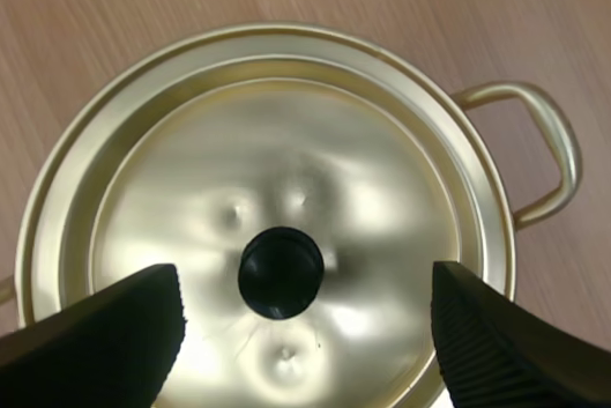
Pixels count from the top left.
In a y-up frame laid over the photo, is the y component of the offset vector from the small black knob @ 281,272 toward the lid @ 258,148 positive or negative? Positive
A caption banner slides in from one edge of the photo. From which edge, bottom or top, must it come to cover the lid @ 258,148 before the small black knob @ 281,272? Top
